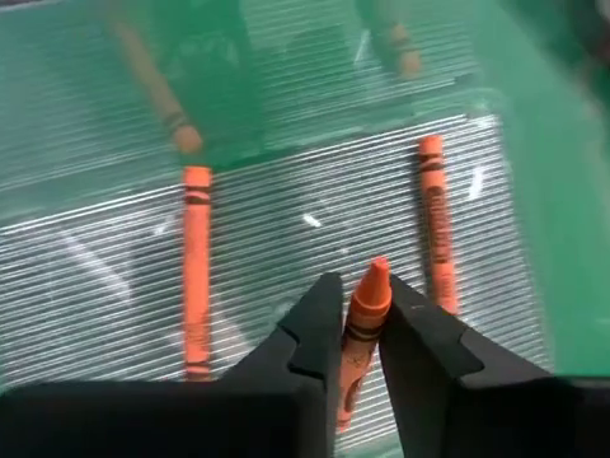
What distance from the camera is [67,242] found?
149mm

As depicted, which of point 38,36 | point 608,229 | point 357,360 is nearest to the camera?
point 357,360

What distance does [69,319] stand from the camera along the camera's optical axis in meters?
0.150

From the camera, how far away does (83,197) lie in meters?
0.150

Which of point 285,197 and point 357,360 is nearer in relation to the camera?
point 357,360

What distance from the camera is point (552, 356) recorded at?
16.9 centimetres

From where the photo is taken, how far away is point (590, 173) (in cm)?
16.7

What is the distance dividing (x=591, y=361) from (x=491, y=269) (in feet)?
0.211

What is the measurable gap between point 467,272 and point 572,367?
0.216 feet

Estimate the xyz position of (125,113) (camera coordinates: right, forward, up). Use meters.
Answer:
(-0.064, 0.150, 0.041)

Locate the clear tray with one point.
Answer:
(75, 242)

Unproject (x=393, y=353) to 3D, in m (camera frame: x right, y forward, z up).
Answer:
(0.019, 0.088, -0.026)

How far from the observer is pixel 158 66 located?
15.0cm

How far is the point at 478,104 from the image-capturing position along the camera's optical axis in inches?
6.35

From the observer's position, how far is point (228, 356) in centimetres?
15.4

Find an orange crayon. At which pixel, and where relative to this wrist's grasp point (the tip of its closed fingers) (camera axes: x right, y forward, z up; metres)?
[361, 316], offset (-0.004, -0.021, -0.001)

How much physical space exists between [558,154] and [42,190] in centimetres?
19.9

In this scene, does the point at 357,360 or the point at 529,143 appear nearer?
the point at 357,360

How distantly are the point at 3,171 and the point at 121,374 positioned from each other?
0.269 ft
